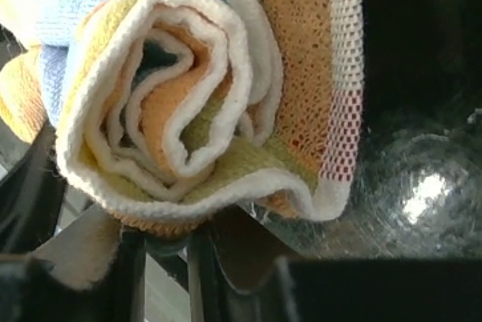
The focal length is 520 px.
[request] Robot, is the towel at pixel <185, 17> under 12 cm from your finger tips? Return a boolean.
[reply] True
